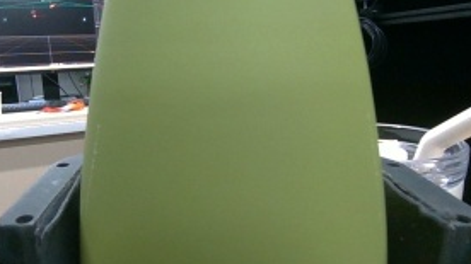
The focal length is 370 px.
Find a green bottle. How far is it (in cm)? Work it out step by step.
Location: (234, 222)
Endpoints: (86, 148), (376, 148)
Size in the image = 376 − 86 = 290 px
Physical size ≈ 5.3 cm
Distance from the camera = focal length × physical size / size in the image = 370 × 5.3 / 290 = 6.8 cm
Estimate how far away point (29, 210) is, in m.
0.073
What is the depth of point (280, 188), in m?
0.063
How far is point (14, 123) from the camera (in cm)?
130.4
